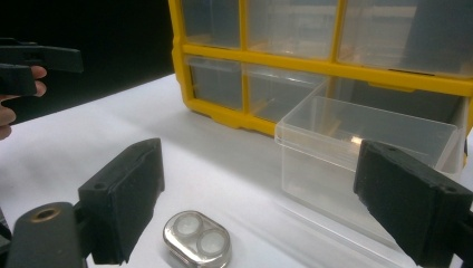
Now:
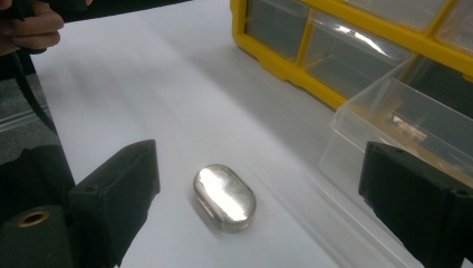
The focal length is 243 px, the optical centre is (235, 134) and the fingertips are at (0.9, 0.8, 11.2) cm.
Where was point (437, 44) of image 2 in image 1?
[341, 65]
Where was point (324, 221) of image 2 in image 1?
[302, 240]
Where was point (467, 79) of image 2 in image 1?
[374, 85]
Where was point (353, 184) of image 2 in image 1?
[321, 198]
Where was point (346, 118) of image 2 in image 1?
[288, 132]
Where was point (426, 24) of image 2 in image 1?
[327, 53]
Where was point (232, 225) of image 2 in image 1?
[209, 265]
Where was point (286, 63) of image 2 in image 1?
[235, 113]
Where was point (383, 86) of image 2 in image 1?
[313, 105]
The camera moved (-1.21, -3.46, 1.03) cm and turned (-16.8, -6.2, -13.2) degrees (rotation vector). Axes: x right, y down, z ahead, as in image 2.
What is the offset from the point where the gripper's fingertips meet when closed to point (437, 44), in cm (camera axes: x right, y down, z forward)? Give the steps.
Match in image 1: (341, 65)
Lens distortion: small
Corrected for the turn = (341, 65) rotated by (16.8, 6.2, 13.2) degrees = (415, 8)
Parallax in y = 8 − 44 = -36 px
Pixels from centre = 8 − 134 = -126 px
Depth = (focal length × move down − pixels from centre × move ahead) / parallax = (243 × (-3.46) − (-126) × 1.03) / (-36) = (-840.78 − (-129.78)) / (-36) = -711 / (-36) = 19.8 cm
Right of the camera ≈ 16.7 cm
Down from the camera ≈ -7.5 cm
From the fingertips = (right, down, depth) − fingertips = (16.7, -7.5, 19.8) − (0.9, 0.8, 11.2) = (15.8, -8.3, 8.6) cm
Between the fingers? no
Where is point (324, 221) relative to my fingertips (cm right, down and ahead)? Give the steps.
Match in image 1: (302, 240)
Lens distortion: small
Corrected for the turn = (302, 240) rotated by (16.8, 6.2, 13.2) degrees = (307, 180)
Parallax in y = 180 − 221 = -41 px
Pixels from centre = 180 − 134 = 46 px
Depth = (focal length × move down − pixels from centre × move ahead) / parallax = (243 × (-3.46) − 46 × 1.03) / (-41) = (-840.78 − 47.38) / (-41) = -888.16 / (-41) = 21.7 cm
Right of the camera = (x − centre x) × depth / focal length = (324 − 235) × 21.7 / 243 = 7.9 cm
Down from the camera = (y − centre y) × depth / focal length = (221 − 134) × 21.7 / 243 = 7.8 cm
From the fingertips = (right, down, depth) − fingertips = (7.9, 7.8, 21.7) − (0.9, 0.8, 11.2) = (7.0, 7.0, 10.5) cm
Between the fingers? no
